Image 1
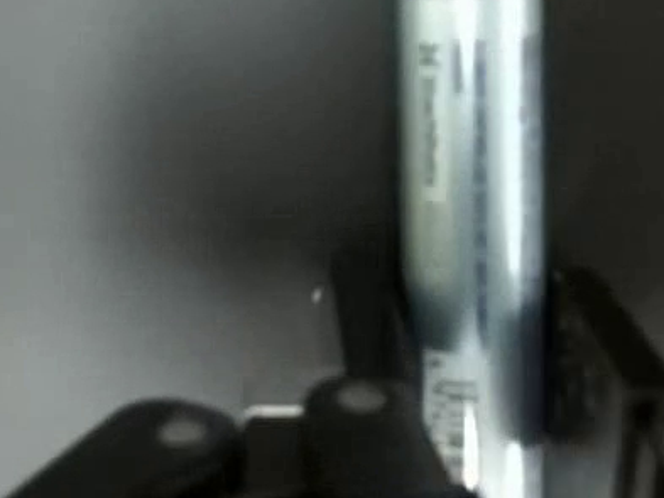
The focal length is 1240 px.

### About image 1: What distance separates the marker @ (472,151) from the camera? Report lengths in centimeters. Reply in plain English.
The estimated depth of the marker @ (472,151) from the camera is 15.2 centimeters.

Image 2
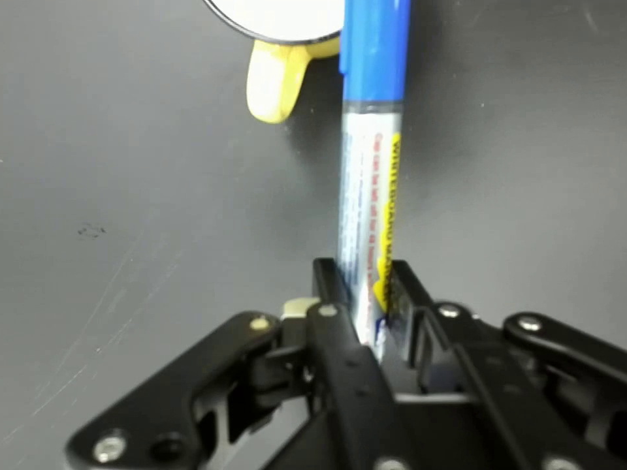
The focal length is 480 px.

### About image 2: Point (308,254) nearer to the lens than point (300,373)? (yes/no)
no

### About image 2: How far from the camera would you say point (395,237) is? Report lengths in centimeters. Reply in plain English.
The estimated depth of point (395,237) from the camera is 29.4 centimeters.

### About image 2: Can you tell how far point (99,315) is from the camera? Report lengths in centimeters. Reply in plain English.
The distance between the lens and point (99,315) is 32.6 centimeters.

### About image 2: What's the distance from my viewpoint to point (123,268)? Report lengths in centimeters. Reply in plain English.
Point (123,268) lies at roughly 31.6 centimeters from the camera.

